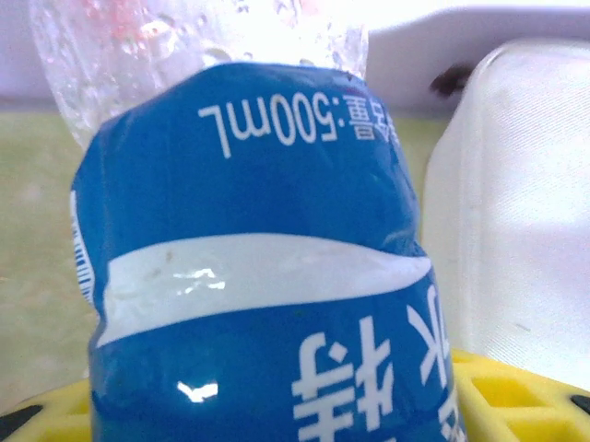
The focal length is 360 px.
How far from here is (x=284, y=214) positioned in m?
0.058

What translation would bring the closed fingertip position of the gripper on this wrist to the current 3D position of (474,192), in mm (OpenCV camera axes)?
(95, -52, 103)

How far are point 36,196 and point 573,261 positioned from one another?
1.310 feet

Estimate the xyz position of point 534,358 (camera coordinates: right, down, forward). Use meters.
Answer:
(0.111, 0.064, 0.166)

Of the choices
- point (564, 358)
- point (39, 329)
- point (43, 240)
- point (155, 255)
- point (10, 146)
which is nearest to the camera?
point (155, 255)

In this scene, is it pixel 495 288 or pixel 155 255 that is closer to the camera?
pixel 155 255

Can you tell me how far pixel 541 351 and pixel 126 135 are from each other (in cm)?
19.4

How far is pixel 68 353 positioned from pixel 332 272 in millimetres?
294

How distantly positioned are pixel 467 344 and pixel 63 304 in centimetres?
29.1

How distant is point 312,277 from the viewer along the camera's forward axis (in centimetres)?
5.6

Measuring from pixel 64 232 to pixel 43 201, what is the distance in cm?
3.9

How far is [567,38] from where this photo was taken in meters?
0.259

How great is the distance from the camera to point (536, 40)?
0.857 feet

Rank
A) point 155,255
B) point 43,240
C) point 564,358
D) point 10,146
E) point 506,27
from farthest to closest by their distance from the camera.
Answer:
1. point 10,146
2. point 43,240
3. point 506,27
4. point 564,358
5. point 155,255

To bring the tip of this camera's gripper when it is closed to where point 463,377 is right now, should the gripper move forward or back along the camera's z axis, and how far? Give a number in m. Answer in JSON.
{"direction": "back", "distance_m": 0.023}

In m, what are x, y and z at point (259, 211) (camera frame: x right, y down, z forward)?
(-0.006, -0.002, 0.057)

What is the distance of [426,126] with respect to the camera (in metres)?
0.317

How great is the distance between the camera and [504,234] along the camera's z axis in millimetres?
187

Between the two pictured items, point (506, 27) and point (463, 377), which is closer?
point (463, 377)

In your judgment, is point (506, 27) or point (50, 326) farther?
point (50, 326)

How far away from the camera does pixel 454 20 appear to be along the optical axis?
0.253 metres

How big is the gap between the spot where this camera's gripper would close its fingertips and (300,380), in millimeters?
45

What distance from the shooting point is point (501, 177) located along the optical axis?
19.7 cm

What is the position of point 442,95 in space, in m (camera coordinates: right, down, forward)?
(0.131, -0.115, 0.323)

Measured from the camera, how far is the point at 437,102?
0.331 metres

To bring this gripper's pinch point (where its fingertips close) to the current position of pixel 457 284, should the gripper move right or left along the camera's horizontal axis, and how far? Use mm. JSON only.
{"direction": "right", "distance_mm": 83}

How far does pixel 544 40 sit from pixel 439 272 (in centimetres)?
18.9
